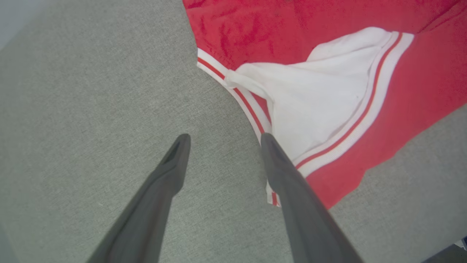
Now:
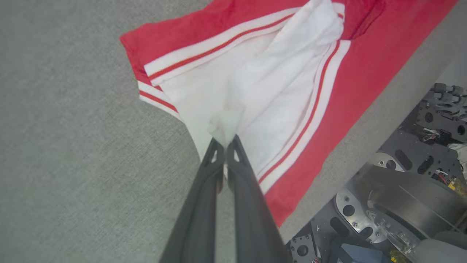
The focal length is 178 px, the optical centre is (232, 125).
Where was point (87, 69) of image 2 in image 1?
[218, 106]
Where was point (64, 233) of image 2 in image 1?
[161, 243]
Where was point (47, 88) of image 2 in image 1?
[177, 114]
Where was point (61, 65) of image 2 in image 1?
[194, 96]
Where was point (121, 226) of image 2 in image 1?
[214, 252]
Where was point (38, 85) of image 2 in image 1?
[170, 109]
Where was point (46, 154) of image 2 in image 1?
hidden
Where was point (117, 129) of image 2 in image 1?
[233, 167]
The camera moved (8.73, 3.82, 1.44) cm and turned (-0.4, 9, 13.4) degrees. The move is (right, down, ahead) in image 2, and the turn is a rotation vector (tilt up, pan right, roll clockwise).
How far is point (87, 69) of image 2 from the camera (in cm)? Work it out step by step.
Match in image 1: (218, 106)
Lens distortion: too large to triangulate
Depth by eye ≈ 15.9 cm
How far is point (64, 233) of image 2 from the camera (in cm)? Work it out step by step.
Match in image 1: (161, 243)
Lens distortion: too large to triangulate
Depth by eye ≈ 15.7 cm
